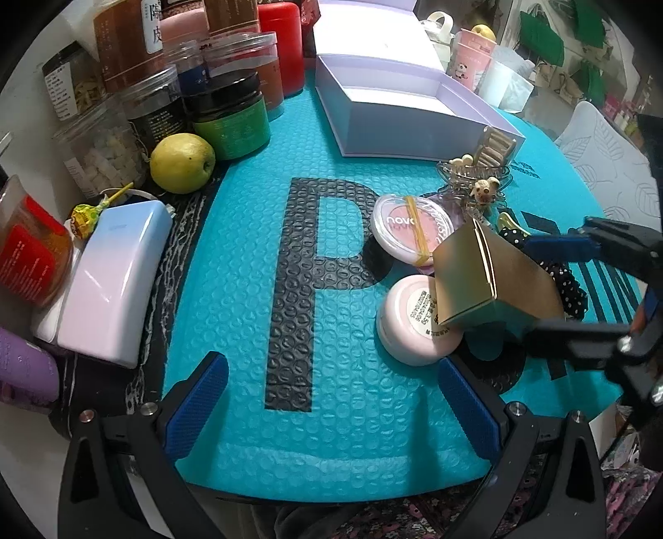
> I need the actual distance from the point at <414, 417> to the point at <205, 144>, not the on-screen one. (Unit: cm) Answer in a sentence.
The point at <205, 144> lies at a distance from the point at <414, 417> of about 24.2 cm.
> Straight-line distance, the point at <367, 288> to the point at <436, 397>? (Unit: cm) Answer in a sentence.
The real-world distance between the point at <367, 288> and the point at <436, 397> is approximately 7.7 cm.
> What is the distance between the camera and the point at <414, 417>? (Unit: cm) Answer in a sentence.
The photo places the point at <414, 417> at a depth of 11.6 cm.
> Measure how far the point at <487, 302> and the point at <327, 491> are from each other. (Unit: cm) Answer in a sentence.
The distance from the point at <487, 302> to the point at <327, 491> is 11.8 cm.
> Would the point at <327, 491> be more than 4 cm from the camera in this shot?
Yes
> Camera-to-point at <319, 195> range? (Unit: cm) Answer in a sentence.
From the lens, the point at <319, 195> is about 19.0 cm away.
